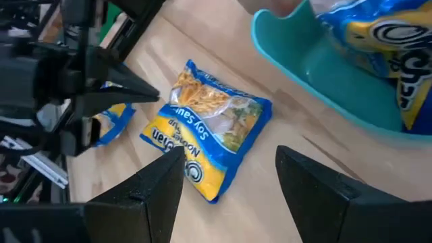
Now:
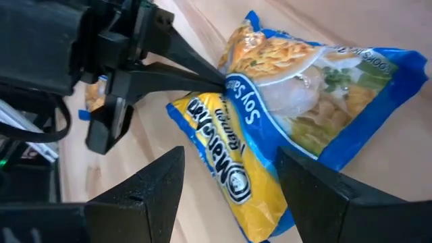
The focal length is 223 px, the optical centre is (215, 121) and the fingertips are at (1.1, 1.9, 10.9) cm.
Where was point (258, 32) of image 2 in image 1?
[196, 78]
